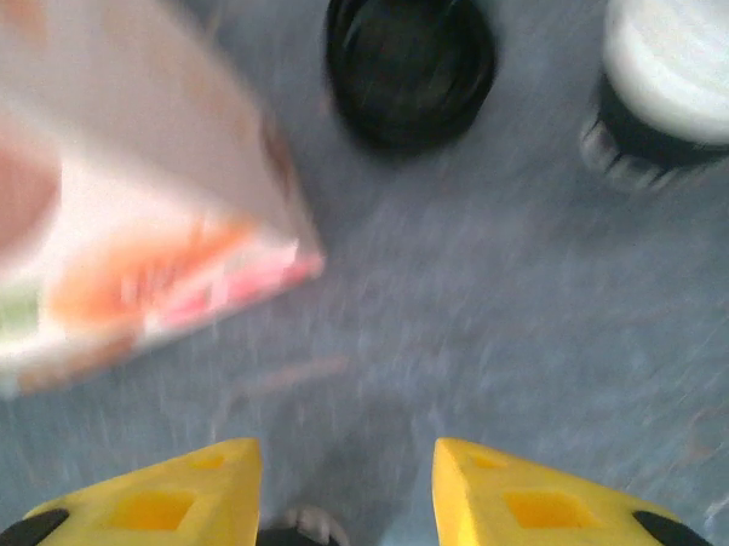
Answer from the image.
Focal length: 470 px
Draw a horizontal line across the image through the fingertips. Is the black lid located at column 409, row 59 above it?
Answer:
yes
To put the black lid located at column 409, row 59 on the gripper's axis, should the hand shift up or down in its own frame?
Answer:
up
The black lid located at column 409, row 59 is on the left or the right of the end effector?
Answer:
right
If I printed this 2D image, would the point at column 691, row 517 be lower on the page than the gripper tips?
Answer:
yes
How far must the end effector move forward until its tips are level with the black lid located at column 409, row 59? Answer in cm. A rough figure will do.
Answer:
22 centimetres
